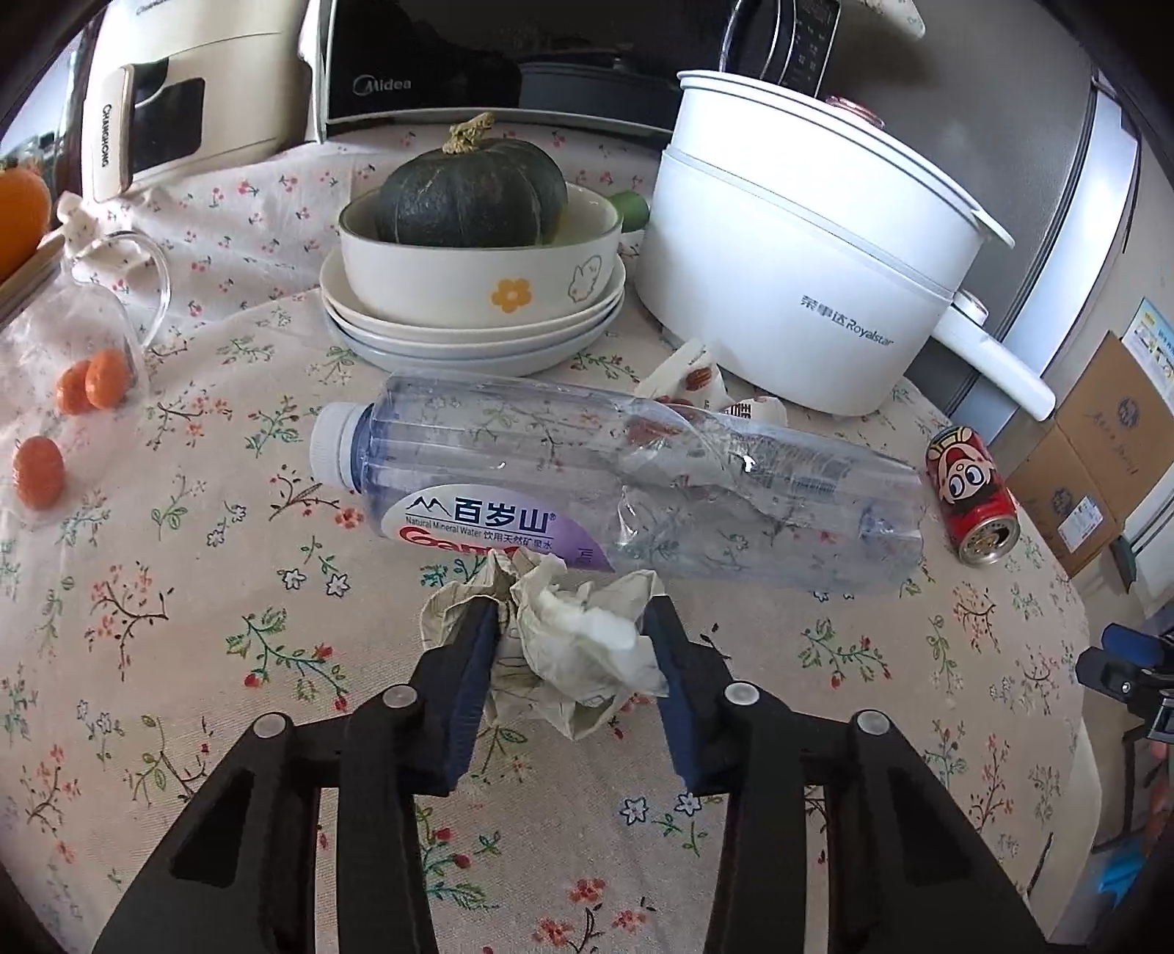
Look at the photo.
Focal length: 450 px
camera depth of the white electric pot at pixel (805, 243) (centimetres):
17.5
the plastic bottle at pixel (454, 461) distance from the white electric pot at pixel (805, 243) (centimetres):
19.3
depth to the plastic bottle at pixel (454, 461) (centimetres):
12.8
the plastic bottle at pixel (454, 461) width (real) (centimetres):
5.4
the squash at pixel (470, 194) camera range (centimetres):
16.1
